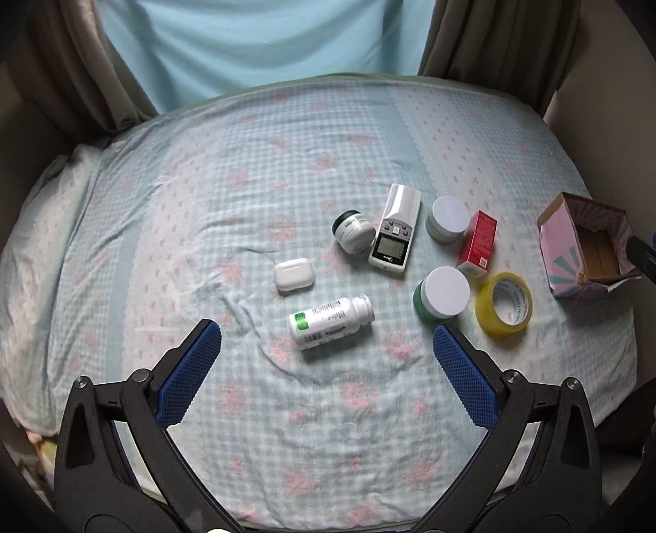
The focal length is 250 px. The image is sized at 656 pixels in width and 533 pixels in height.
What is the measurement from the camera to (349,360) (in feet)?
1.050

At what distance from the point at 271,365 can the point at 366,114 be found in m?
0.560

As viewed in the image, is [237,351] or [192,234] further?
[192,234]

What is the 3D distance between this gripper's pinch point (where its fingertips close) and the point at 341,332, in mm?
192

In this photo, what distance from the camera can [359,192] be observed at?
1.438 ft

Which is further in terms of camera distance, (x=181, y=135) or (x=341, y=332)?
(x=181, y=135)

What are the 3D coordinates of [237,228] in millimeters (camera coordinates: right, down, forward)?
(-159, -42, 421)

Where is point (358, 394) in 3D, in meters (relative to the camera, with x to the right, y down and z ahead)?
(0.039, 0.189, 0.298)

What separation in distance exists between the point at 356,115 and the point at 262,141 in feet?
0.747

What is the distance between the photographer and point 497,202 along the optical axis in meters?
0.417

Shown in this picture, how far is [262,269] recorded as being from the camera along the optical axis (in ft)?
1.275

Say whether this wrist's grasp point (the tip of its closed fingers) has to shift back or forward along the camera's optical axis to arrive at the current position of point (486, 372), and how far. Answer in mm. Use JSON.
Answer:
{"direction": "back", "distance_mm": 57}

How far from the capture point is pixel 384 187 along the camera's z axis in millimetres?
440

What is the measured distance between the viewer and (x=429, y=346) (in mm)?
321

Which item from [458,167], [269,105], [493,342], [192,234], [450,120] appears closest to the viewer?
[493,342]

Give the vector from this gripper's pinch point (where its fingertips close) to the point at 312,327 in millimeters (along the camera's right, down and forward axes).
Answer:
(-20, 57, 169)

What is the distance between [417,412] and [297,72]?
1.076 meters

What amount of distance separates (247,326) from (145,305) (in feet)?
0.697

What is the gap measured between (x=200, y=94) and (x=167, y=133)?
0.395m

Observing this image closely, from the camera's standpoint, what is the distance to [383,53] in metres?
0.745

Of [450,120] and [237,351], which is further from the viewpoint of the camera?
[450,120]

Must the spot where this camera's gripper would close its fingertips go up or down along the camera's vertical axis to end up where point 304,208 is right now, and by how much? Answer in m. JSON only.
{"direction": "up", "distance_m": 0.110}

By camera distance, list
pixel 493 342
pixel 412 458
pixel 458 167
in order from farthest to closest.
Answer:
pixel 458 167
pixel 493 342
pixel 412 458

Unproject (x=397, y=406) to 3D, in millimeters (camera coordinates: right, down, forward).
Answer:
(93, 207, 286)

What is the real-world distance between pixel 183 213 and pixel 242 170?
0.492ft

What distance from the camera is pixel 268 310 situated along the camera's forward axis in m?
0.359

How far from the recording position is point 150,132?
1.896ft
